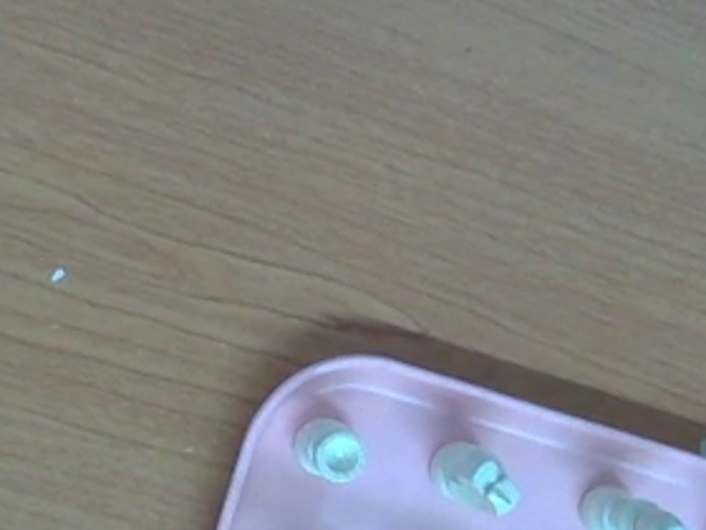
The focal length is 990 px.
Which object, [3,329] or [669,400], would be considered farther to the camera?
[669,400]

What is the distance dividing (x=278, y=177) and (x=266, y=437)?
0.249ft

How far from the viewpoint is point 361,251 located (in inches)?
11.63

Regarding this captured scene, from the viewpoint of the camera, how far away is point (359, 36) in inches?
11.85

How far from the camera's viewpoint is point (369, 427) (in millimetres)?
288

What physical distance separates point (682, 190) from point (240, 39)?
0.483 ft

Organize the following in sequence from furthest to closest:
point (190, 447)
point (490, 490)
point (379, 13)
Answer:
1. point (379, 13)
2. point (190, 447)
3. point (490, 490)

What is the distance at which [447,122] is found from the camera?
30.4cm

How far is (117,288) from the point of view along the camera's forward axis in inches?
11.01

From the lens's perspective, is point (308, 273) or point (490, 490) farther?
point (308, 273)

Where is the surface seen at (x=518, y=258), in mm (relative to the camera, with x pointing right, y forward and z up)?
(50, 305, 2)

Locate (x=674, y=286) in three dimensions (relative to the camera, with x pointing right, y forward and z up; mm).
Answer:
(101, 316, -7)

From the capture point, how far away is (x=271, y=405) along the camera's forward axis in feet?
0.891

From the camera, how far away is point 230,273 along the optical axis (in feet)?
0.941

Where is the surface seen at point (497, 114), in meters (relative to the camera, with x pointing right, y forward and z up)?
(0.045, 0.308, 0.047)

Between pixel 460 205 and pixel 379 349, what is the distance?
5.0 centimetres

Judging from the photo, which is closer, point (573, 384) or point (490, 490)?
point (490, 490)

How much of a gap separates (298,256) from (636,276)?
10.7 centimetres

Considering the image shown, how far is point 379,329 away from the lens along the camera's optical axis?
295mm

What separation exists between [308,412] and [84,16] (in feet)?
0.434

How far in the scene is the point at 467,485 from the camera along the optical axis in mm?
266

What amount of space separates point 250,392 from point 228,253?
0.041 m

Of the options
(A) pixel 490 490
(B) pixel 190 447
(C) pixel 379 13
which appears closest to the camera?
(A) pixel 490 490
